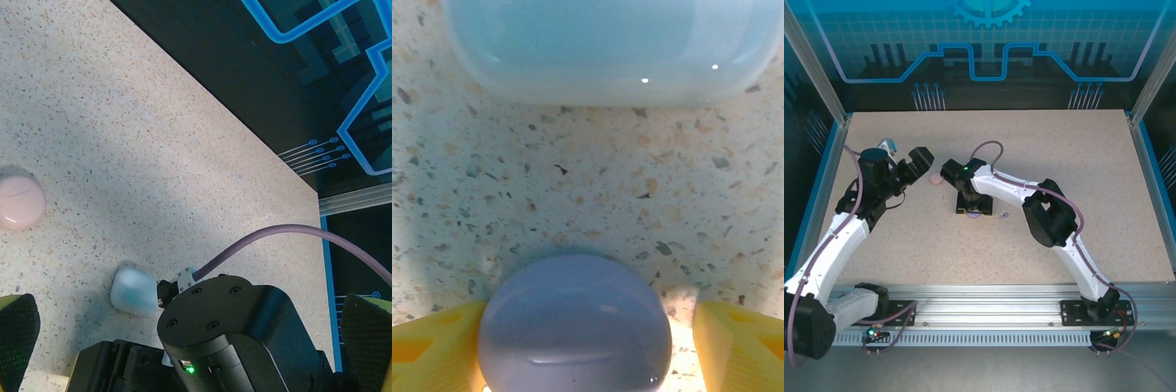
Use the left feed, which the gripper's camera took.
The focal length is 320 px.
| camera depth of the round pink case at (14,199) | 26.6 centimeters |
| extra camera distance point (214,189) compared to the pale case at (135,290) | 19.3 centimeters |
| point (200,71)-point (250,154) closer to camera | point (200,71) |
| measured depth of point (106,275) | 33.6 centimeters |
| point (242,313) camera depth | 15.2 centimeters |
| closer to camera (point (254,297) vs point (279,93)) | point (254,297) |
